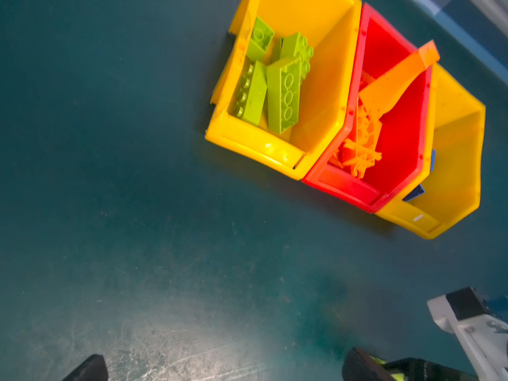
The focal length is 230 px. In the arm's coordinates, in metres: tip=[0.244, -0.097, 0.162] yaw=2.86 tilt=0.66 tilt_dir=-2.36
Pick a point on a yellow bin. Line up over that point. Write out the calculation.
Yellow bin: pixel (326, 21)
Spot straight below the gripper: (166, 292)
Gap right in the image ≈ 0.164 m
Gap up in the image ≈ 0.281 m
Image right, in the arm's axes = (cos(yaw), sin(yaw)) = (cos(2.86), sin(2.86)) = (-0.961, 0.278)
Image up, in the arm's axes = (-sin(yaw), cos(yaw)) = (-0.278, -0.961)
Move = gap right × image right + gap up × image up = 0.164 × (-0.961, 0.278) + 0.281 × (-0.278, -0.961) = (-0.236, -0.224) m
New position = tip + move = (0.244, -0.097) + (-0.236, -0.224) = (0.008, -0.321) m
Length of the move = √((-0.236)² + (-0.224)²) = 0.325 m
Lined up already (within 0.02 m)? 0.325 ≥ 0.02, so no
